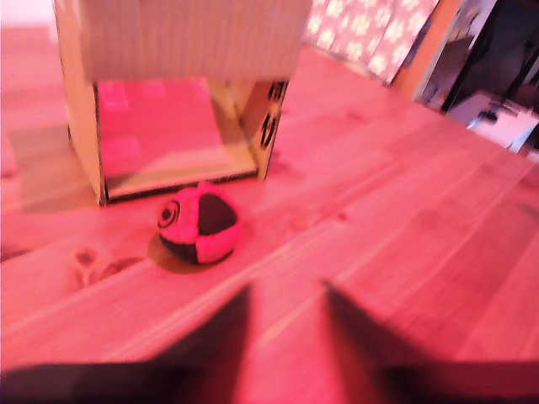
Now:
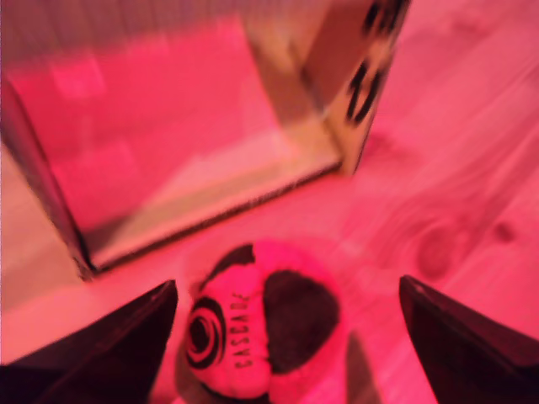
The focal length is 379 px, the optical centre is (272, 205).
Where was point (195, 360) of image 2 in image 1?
[162, 225]
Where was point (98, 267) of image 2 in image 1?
[110, 197]
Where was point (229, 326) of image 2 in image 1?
[181, 209]
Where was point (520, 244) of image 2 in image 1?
[350, 223]
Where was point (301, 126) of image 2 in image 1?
[236, 147]
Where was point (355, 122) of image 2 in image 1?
[264, 146]
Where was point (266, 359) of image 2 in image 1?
[197, 225]
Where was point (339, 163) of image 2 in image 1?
[256, 171]
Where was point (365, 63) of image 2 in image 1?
[268, 114]
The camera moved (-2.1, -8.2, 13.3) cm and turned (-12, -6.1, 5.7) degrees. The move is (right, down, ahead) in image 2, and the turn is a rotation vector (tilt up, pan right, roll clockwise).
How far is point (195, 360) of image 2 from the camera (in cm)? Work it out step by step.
Same point in image 1: (162, 225)
Lens distortion: small
Without the rotation = (162, 225) rotated by (12, 6.1, -5.7) degrees = (203, 154)
Disparity in y = 154 − 360 = -206 px
Pixels from centre = 154 − 205 = -51 px
Depth = (focal length × move down − pixels from centre × move ahead) ÷ disparity = (379 × (-8.2) − (-51) × 13.3) ÷ (-206) = (-3107.8 − (-678.3)) ÷ (-206) = -2429.5 ÷ (-206) = 11.8 cm
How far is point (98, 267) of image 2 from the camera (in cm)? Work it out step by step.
Same point in image 1: (110, 197)
Lens distortion: small
Without the rotation = (110, 197) rotated by (12, 6.1, -5.7) degrees = (149, 132)
Disparity in y = 132 − 267 = -135 px
Pixels from centre = 132 − 205 = -73 px
Depth = (focal length × move down − pixels from centre × move ahead) ÷ disparity = (379 × (-8.2) − (-73) × 13.3) ÷ (-135) = (-3107.8 − (-970.9)) ÷ (-135) = -2136.9 ÷ (-135) = 15.8 cm
